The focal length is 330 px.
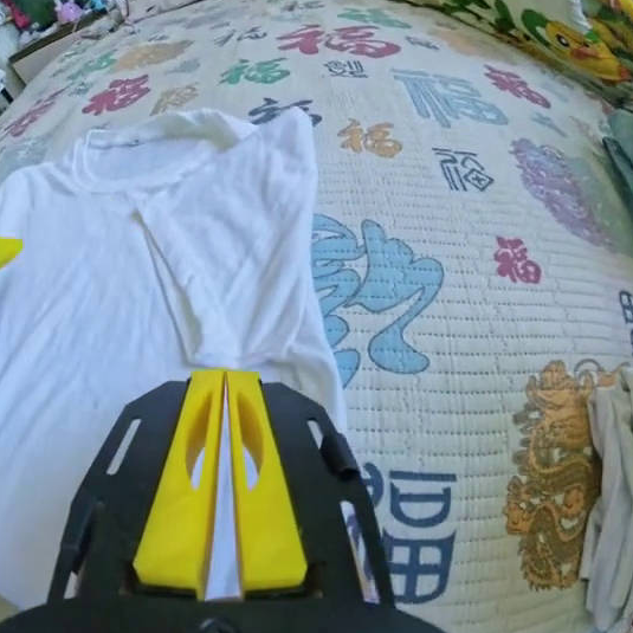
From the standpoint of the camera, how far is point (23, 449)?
6.20 inches

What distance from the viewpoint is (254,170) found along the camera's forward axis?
259mm

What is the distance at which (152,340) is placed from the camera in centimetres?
19.9

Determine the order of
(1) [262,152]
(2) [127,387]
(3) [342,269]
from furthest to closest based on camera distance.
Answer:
(1) [262,152]
(3) [342,269]
(2) [127,387]

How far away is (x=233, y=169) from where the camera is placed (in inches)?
10.32

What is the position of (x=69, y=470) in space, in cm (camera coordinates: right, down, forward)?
(-15.5, 9.5, 15.5)

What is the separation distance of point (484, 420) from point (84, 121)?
1.868ft

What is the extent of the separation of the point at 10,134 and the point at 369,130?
641 millimetres

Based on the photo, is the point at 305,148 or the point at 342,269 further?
the point at 305,148

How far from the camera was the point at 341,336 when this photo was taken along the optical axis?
7.97 inches

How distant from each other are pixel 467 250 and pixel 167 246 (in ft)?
0.728

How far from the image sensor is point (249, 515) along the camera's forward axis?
61 millimetres

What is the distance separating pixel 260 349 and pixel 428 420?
0.107 m

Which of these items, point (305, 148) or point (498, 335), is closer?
point (498, 335)

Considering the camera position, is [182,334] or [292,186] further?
[292,186]

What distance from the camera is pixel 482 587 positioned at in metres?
0.137

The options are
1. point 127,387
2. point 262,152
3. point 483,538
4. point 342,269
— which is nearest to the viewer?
point 483,538

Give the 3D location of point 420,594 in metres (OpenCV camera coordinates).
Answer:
(0.067, 0.141, 0.136)

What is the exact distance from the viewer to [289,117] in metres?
0.277

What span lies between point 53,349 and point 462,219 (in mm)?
327

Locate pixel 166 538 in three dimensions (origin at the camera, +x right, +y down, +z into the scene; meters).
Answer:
(-0.028, 0.044, 0.052)

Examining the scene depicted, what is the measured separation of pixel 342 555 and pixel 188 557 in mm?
31

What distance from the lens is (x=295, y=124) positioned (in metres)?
0.274
